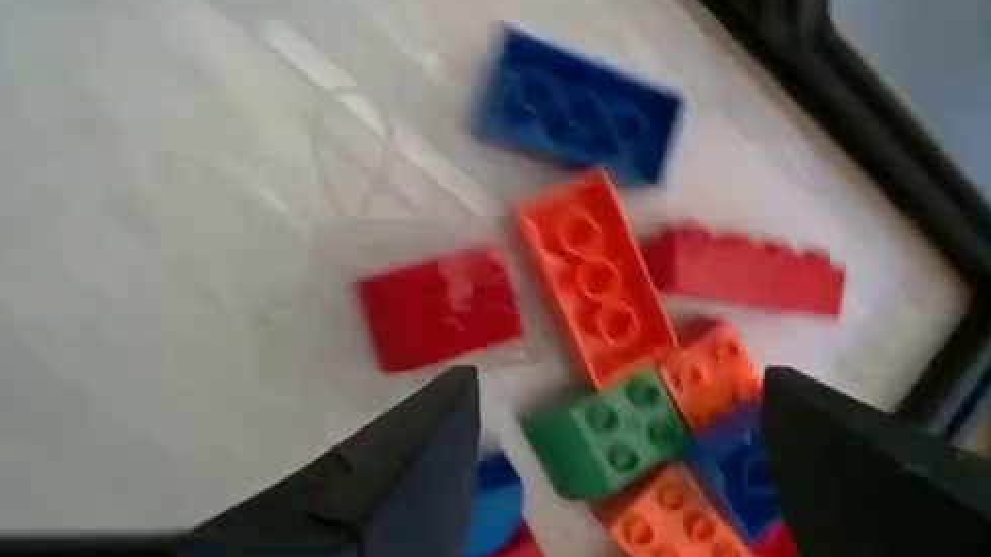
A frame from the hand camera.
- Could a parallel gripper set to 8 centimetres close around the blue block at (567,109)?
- Yes
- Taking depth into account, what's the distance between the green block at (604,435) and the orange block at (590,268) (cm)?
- 5.5 centimetres
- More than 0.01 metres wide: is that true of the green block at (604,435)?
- Yes
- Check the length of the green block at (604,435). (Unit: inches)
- 1.9 inches
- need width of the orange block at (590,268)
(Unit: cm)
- 3.2 centimetres
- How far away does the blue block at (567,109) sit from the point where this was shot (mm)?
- 214 millimetres
